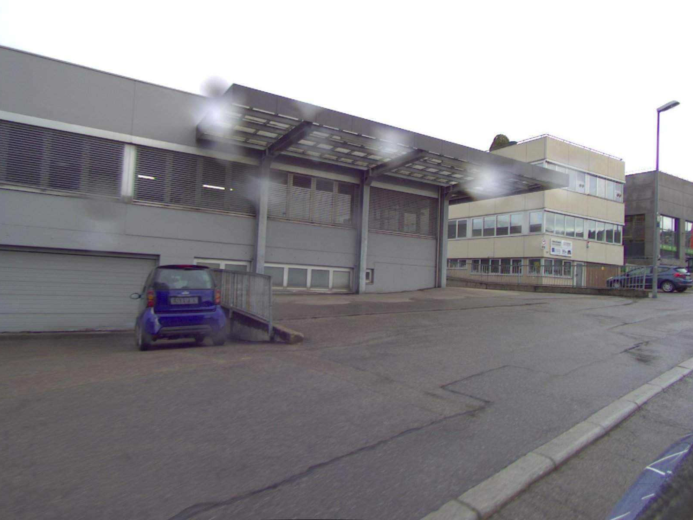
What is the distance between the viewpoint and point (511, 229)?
122ft

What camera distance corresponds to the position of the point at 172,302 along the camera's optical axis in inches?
299

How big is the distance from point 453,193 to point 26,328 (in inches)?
677

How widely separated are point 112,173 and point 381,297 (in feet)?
33.3

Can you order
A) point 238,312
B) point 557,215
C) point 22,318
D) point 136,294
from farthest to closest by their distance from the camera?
point 557,215 → point 22,318 → point 238,312 → point 136,294

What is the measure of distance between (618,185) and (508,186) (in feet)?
71.1

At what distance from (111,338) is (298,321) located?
6.83 m

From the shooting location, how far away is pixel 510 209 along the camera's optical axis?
32337 millimetres

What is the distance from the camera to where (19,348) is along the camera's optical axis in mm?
9294

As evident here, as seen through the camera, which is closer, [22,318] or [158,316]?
[158,316]

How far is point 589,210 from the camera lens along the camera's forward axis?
107 ft

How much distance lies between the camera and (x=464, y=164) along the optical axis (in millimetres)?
17056

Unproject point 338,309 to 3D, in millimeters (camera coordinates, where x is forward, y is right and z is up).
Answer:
(11762, -214, -1306)

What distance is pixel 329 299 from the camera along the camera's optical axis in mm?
14980

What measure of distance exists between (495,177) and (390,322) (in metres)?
11.0

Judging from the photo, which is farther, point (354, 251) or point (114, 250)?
point (354, 251)

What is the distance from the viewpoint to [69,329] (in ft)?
41.3

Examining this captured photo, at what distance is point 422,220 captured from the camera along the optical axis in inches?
790

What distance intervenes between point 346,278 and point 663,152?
49.2 feet

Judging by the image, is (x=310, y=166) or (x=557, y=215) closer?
(x=310, y=166)

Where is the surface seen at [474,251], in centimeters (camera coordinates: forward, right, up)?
(3479, 1009, 68)

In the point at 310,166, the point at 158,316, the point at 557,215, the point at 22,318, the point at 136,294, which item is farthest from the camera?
the point at 557,215

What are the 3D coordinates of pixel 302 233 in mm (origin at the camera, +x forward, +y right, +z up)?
(16627, -1720, 986)
